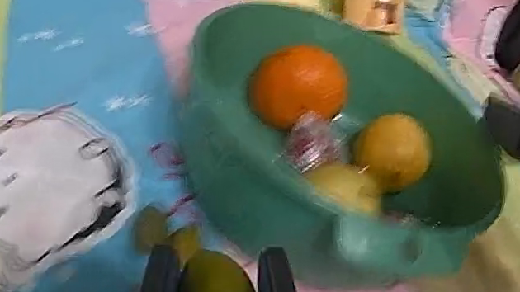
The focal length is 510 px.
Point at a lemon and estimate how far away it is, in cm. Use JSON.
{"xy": [390, 144], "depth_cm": 32.4}
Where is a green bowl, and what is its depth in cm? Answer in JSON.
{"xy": [252, 193], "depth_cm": 21.6}
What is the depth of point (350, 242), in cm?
19.4
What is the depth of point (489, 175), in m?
0.293
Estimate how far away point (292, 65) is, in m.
0.332
